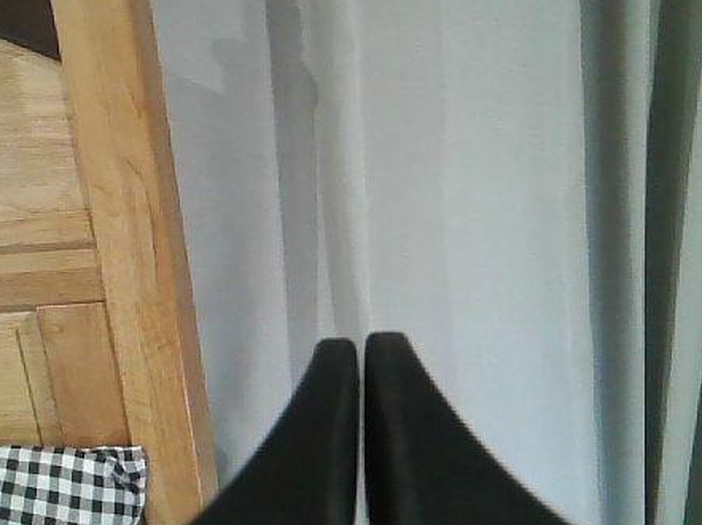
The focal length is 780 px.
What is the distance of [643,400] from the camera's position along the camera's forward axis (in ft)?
3.151

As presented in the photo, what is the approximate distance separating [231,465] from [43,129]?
42.8 centimetres

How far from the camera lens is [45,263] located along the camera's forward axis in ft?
2.320

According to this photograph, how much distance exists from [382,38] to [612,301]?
16.37 inches

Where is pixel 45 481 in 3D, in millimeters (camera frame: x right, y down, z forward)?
(-279, 199, 750)

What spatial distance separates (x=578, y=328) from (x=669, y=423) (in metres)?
0.248

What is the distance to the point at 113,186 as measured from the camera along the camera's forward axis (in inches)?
26.26

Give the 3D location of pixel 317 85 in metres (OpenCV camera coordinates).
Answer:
(-0.032, -0.174, 0.761)

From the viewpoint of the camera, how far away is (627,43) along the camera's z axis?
0.800 meters

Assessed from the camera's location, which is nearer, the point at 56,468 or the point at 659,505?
the point at 56,468

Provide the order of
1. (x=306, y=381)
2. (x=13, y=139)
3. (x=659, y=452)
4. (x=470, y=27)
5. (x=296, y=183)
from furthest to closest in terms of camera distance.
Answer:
1. (x=659, y=452)
2. (x=296, y=183)
3. (x=470, y=27)
4. (x=13, y=139)
5. (x=306, y=381)

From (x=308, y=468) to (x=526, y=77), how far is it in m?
0.720

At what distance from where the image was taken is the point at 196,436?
2.527 ft

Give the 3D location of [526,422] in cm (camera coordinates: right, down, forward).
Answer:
(18.7, 16.9, 86.0)

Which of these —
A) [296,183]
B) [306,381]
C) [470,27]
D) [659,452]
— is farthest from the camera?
[659,452]

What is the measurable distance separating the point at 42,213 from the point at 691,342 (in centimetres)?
72.7

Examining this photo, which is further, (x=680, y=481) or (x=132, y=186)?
(x=680, y=481)

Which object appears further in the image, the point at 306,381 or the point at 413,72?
the point at 413,72

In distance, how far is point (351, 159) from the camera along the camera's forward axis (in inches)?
28.70

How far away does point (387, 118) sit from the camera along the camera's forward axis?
2.472ft

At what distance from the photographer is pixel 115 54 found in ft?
2.043

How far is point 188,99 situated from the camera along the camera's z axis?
79.2cm

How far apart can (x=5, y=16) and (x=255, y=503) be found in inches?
25.66
